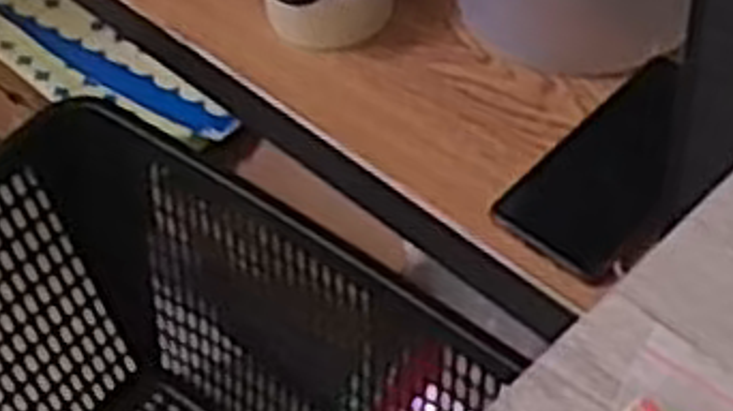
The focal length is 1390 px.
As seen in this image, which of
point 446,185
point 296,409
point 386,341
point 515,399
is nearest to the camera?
point 515,399

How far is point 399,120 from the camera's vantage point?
89.5 centimetres

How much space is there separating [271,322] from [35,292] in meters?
0.210

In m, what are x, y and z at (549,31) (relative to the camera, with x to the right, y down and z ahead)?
(0.124, -0.118, 0.936)

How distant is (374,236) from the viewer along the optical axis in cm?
115.5

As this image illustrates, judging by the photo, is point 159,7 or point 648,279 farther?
point 159,7

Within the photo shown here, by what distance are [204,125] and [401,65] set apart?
0.384 meters

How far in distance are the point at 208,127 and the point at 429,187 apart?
0.468 meters

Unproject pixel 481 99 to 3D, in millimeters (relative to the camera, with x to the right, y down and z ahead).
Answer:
(74, -68, 895)

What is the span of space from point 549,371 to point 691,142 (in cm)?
17.4

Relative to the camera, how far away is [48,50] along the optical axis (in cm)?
135.0

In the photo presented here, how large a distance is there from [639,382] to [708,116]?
17.9 cm

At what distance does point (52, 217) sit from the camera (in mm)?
1224

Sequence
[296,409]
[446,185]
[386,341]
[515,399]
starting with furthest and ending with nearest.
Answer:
[296,409] > [386,341] > [446,185] > [515,399]

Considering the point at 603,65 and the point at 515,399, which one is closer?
the point at 515,399

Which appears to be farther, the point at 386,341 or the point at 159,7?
the point at 386,341

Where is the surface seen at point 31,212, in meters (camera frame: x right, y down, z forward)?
(-0.287, 0.006, 1.198)

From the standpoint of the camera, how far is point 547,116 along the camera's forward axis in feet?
2.884

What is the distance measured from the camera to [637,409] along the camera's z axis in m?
0.406

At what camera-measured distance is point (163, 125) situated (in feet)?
4.119

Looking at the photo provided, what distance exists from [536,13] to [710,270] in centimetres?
50.3

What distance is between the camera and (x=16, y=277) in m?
1.214

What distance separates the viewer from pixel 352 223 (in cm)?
119.0
